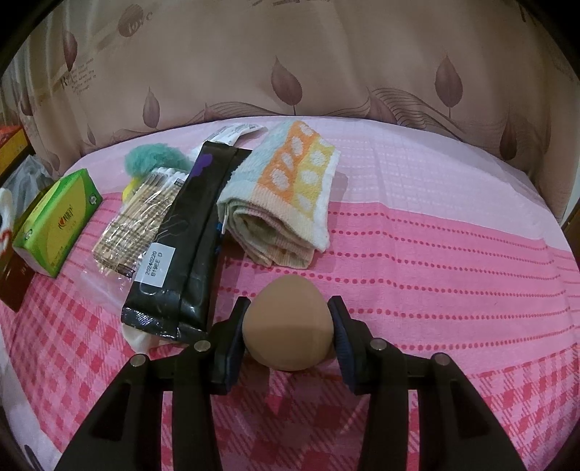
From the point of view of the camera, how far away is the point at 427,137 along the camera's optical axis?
0.269m

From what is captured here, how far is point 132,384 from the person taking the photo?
0.052 m

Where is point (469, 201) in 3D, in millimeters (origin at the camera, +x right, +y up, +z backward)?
(193, 48, -179)

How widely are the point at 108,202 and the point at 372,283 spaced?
12.56 inches

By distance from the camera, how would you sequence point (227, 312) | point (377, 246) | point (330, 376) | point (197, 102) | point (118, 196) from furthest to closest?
point (197, 102) → point (118, 196) → point (377, 246) → point (227, 312) → point (330, 376)

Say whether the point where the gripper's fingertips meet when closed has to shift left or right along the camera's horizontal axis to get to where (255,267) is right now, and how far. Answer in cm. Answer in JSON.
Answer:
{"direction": "left", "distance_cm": 2.4}

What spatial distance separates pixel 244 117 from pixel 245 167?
0.913ft

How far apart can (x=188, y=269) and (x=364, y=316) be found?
0.104 meters

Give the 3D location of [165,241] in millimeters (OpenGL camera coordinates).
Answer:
(-73, 3, -118)

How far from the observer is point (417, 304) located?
122 mm

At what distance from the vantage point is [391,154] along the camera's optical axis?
232 millimetres

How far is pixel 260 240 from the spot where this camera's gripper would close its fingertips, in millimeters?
45

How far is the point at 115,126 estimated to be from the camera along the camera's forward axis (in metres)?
0.370

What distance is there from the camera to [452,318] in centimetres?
11.5

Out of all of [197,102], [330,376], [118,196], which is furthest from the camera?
[197,102]

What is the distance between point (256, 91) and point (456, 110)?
332 millimetres

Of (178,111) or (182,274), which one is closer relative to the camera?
(182,274)

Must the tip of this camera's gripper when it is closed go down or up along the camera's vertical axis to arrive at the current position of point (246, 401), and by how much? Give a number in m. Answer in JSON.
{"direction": "down", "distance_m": 0.044}

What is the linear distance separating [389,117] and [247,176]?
11.80 inches

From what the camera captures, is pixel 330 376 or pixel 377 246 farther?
pixel 377 246

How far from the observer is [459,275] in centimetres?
13.1

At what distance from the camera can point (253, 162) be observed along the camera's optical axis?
0.418 feet

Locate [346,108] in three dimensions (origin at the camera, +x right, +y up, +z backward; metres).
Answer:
(0.086, 0.210, -0.287)

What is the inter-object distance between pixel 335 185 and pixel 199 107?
1.033ft

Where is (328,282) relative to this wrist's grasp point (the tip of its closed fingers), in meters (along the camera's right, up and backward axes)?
(0.024, 0.014, -0.009)

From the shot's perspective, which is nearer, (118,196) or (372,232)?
(372,232)

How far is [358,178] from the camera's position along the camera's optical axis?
0.204 metres
